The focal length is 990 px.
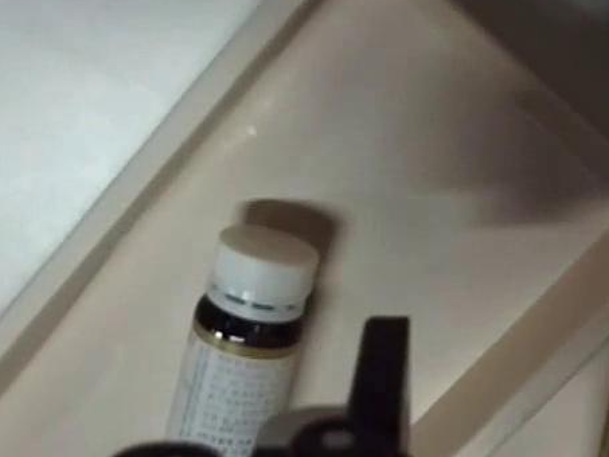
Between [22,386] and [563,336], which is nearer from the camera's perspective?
[563,336]

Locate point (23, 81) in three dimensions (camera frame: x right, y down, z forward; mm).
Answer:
(-58, -31, 221)

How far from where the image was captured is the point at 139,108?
22.0 cm

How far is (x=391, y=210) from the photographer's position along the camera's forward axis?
22.0 centimetres

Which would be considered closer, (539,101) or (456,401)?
(539,101)

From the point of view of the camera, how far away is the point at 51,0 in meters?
0.215

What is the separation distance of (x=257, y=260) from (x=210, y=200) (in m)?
0.025

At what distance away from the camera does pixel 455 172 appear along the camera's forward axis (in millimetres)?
216

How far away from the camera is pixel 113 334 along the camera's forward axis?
0.236 metres

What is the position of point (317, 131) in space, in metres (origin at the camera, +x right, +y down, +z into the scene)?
(0.003, -0.021, 0.216)

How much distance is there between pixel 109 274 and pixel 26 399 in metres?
0.038

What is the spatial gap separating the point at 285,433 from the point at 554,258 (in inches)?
2.89

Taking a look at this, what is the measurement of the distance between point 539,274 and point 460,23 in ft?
0.207

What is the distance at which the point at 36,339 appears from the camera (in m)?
0.230

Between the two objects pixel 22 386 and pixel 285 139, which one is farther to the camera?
pixel 22 386

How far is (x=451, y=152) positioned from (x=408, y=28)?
0.092 feet

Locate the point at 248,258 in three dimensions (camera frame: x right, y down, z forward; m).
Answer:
(-0.011, 0.006, 0.206)

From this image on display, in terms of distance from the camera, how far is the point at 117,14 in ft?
0.704

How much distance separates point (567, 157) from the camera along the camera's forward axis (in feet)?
0.694

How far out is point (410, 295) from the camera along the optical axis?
0.225 metres

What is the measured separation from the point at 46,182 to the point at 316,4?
72 mm
